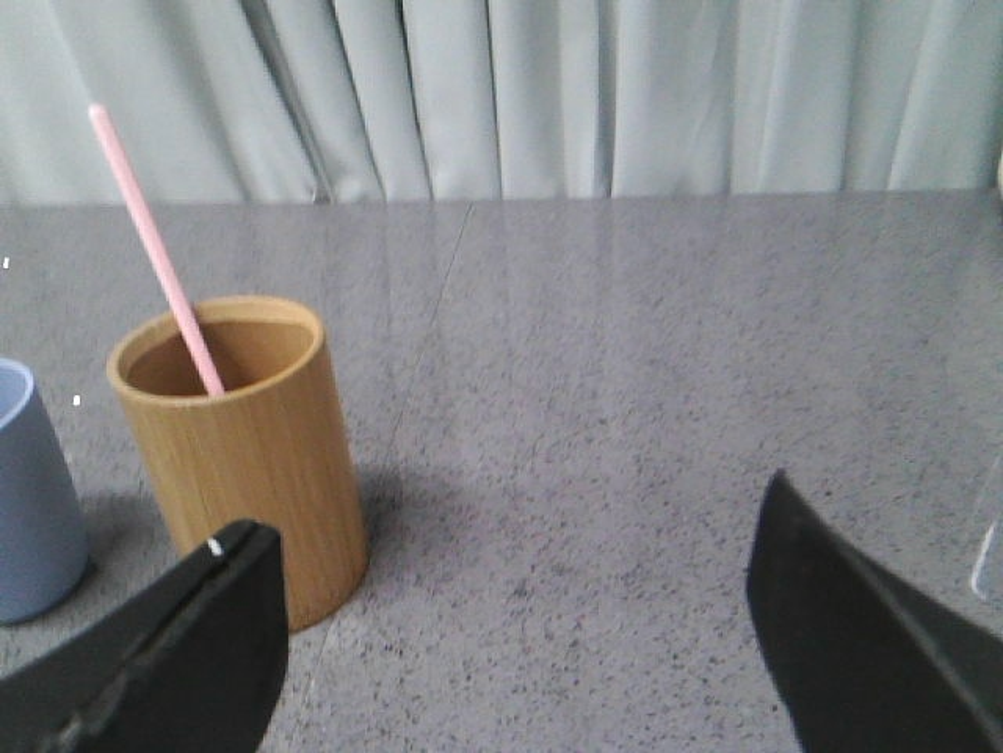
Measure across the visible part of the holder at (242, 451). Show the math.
Real size ≈ 14.9 cm
Opposite edges: (197, 304), (321, 619)
Size in the image = √((321 − 197)² + (619 − 304)²) = 339 px
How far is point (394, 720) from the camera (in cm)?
30.8
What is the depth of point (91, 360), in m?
0.55
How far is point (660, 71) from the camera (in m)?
0.69
